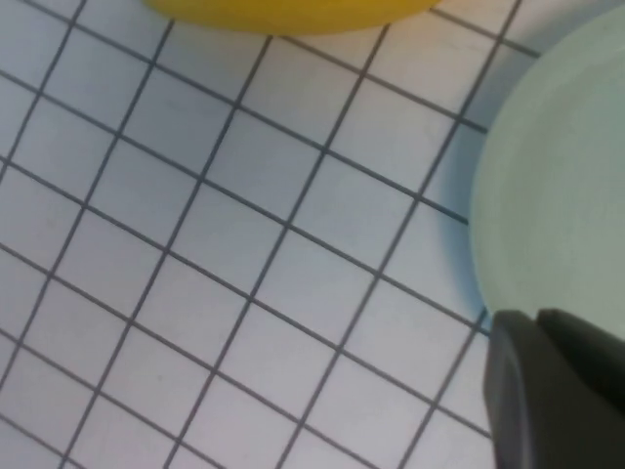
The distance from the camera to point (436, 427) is 10.9 in.
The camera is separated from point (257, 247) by 11.7 in.
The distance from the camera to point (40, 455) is 12.5 in.
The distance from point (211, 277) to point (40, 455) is 5.3 in.
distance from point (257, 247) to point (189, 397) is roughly 3.3 in
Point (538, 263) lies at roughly 10.4 in from the camera.
